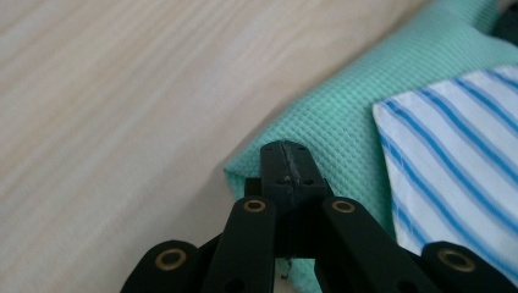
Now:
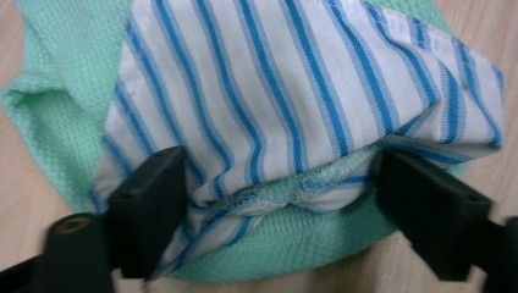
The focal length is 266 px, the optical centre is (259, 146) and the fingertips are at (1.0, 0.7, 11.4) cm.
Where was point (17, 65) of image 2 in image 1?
[217, 100]
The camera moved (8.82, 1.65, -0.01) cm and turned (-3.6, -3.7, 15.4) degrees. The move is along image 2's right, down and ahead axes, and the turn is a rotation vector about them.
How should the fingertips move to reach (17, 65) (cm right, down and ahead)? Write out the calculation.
Match in image 1: (217, 100)
Lens distortion: small
With the camera's turn undone = (217, 100) rotated by (3.6, 3.7, -15.4) degrees = (221, 94)
Shift in x = 221 - 17 = 204 px
Pixels from centre = 221 - 259 = -38 px
Depth = (focal length · move right - pixels from centre · move ahead) / shift = (266 · 8.82 - (-38) · (-0.01)) / 204 = (2346.12 - 0.38) / 204 = 2345.74 / 204 = 11.5 cm
Right of the camera = (x - centre x) · depth / focal length = (17 - 259) · 11.5 / 266 = -10.5 cm
Down from the camera = (y - centre y) · depth / focal length = (65 - 146) · 11.5 / 266 = -3.5 cm
From the fingertips = (right, down, depth) - fingertips = (-10.5, -3.5, 11.5) - (1.0, 0.7, 11.4) = (-11.5, -4.2, 0.1) cm
If I closed now, would that point be between the fingertips? no
